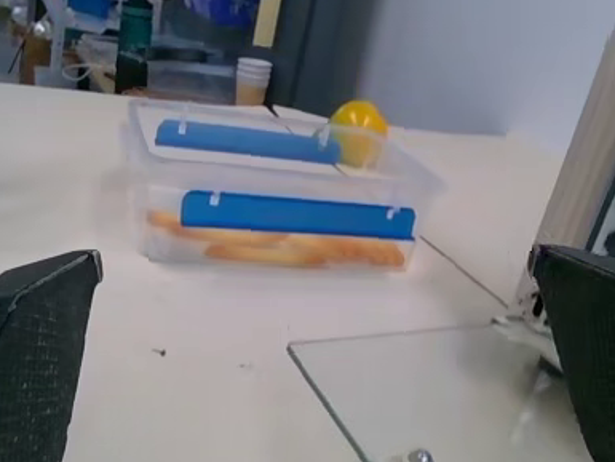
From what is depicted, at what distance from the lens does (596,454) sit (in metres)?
0.084

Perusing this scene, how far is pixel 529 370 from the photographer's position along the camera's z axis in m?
0.339

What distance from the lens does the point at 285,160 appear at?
1.625ft

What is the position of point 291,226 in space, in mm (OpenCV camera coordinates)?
(-10, -3, 370)

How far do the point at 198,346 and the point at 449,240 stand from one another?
0.259 meters

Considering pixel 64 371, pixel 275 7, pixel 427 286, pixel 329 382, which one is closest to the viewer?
pixel 64 371

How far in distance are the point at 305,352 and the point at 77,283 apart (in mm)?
235

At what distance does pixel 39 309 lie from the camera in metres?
0.078

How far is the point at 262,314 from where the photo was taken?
1.137 feet

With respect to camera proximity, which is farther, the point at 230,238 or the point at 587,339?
the point at 230,238

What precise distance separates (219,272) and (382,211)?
10.7 cm

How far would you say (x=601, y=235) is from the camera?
1.038ft

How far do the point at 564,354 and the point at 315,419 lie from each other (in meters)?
0.190

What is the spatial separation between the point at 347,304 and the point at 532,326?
4.26 inches

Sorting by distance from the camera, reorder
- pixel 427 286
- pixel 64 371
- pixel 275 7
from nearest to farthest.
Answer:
1. pixel 64 371
2. pixel 427 286
3. pixel 275 7

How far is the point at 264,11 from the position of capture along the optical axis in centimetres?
110.2

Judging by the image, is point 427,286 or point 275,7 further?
point 275,7

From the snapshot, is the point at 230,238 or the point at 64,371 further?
the point at 230,238

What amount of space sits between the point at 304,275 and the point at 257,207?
6.5cm

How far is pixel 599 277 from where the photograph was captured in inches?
3.25

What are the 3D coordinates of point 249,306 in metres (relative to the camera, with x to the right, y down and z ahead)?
(-0.032, 0.042, 0.354)

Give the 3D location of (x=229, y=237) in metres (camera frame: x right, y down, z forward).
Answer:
(-0.046, 0.004, 0.367)

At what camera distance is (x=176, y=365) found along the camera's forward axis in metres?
0.288
